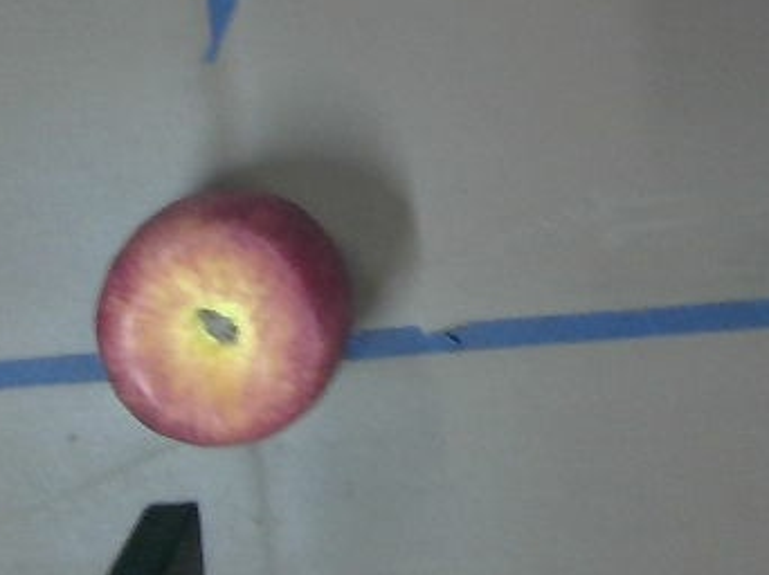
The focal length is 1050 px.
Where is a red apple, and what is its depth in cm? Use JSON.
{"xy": [223, 311], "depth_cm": 29.1}
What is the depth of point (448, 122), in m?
0.343
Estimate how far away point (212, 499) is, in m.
0.361
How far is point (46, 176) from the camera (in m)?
0.351
